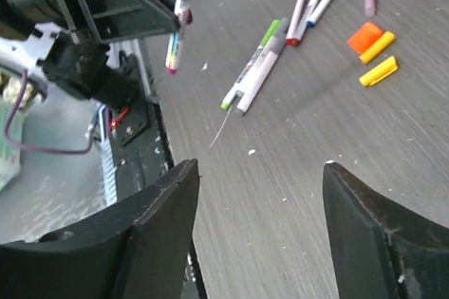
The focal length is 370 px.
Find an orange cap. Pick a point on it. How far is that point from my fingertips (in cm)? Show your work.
Where the fingertips would meet: pixel (260, 169), depth ≈ 14.9 cm
Orange cap: pixel (368, 34), depth ≈ 41.0 cm
Forward = object depth - fingertip depth = 41.0 - 14.9 = 26.1 cm
Right of the fingertips ≈ 11.6 cm
Down from the fingertips ≈ -11.7 cm
Distance = √(forward² + right² + down²) = √(26.1² + 11.6² + (-11.7)²) = 30.9 cm
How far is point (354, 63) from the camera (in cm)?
42.1
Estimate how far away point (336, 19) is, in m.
0.46
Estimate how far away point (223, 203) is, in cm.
44.2
